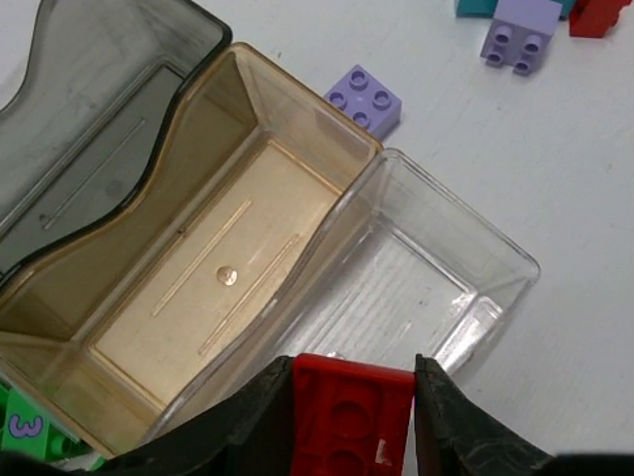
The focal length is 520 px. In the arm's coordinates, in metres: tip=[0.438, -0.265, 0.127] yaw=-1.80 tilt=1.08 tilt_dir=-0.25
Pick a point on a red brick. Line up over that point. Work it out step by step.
Red brick: at (345, 451)
Spot straight below the gripper: (356, 369)
Gap right in the picture ≈ -0.003 m
Gap up in the picture ≈ -0.022 m
Picture right, in the arm's axes = (cos(yaw), sin(yaw)) = (cos(-1.80), sin(-1.80)) = (-0.227, -0.974)
Picture up, in the arm's axes = (-sin(yaw), cos(yaw)) = (0.974, -0.227)
Move = gap right · picture right + gap up · picture up = -0.003 · (-0.227, -0.974) + (-0.022) · (0.974, -0.227) = (-0.021, 0.008) m
New position = tip + move = (0.438, -0.265) + (-0.021, 0.008) = (0.417, -0.257) m
Distance to move = √((-0.021)² + 0.008²) = 0.022 m
Already lined up (within 0.02 m)? 0.022 ≥ 0.02, so no
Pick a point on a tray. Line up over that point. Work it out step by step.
Tray: at (496, 262)
Spot straight below the gripper: (356, 369)
Gap right in the picture ≈ 0.060 m
Gap up in the picture ≈ 0.052 m
Picture right, in the arm's axes = (cos(yaw), sin(yaw)) = (cos(-1.80), sin(-1.80)) = (-0.227, -0.974)
Picture up, in the arm's axes = (-sin(yaw), cos(yaw)) = (0.974, -0.227)
Move = gap right · picture right + gap up · picture up = 0.060 · (-0.227, -0.974) + 0.052 · (0.974, -0.227) = (0.037, -0.070) m
New position = tip + move = (0.438, -0.265) + (0.037, -0.070) = (0.475, -0.335) m
Distance to move = √(0.037² + (-0.070)²) = 0.079 m
Already lined up (within 0.02 m)? 0.079 ≥ 0.02, so no
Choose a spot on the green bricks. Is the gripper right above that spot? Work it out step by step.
Green bricks: at (12, 419)
Spot straight below the gripper: (356, 369)
Gap right in the picture ≈ -0.149 m
Gap up in the picture ≈ -0.016 m
Picture right, in the arm's axes = (cos(yaw), sin(yaw)) = (cos(-1.80), sin(-1.80)) = (-0.227, -0.974)
Picture up, in the arm's axes = (-sin(yaw), cos(yaw)) = (0.974, -0.227)
Move = gap right · picture right + gap up · picture up = -0.149 · (-0.227, -0.974) + (-0.016) · (0.974, -0.227) = (0.018, 0.149) m
New position = tip + move = (0.438, -0.265) + (0.018, 0.149) = (0.456, -0.116) m
Distance to move = √(0.018² + 0.149²) = 0.150 m
Lined up (within 0.02 m)? 0.150 ≥ 0.02, so no
